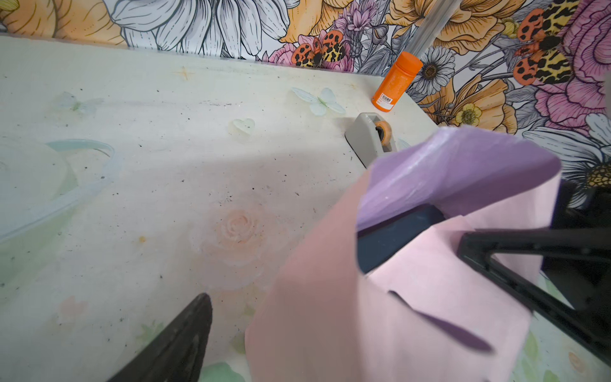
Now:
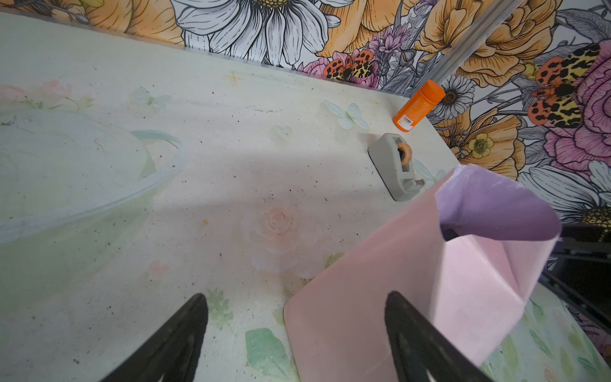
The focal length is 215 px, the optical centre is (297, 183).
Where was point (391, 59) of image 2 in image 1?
[363, 38]
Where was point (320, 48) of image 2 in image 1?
[282, 33]
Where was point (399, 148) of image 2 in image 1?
[377, 127]
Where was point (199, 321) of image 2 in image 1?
on the gripper
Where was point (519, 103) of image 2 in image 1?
[503, 65]
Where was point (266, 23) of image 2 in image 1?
[216, 10]
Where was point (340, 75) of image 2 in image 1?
[310, 62]
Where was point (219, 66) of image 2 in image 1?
[167, 62]
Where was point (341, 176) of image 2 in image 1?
[315, 166]
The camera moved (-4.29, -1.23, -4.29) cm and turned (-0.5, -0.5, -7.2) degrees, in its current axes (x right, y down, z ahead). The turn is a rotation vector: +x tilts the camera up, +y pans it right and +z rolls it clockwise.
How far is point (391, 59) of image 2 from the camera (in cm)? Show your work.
In image 1: (363, 38)
Lens distortion: small, but non-square pixels can throw off triangulation
Depth ≈ 59.7 cm
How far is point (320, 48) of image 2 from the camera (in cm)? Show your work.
In image 1: (282, 33)
Lens distortion: small, but non-square pixels can throw off triangulation
Depth ≈ 50.4 cm
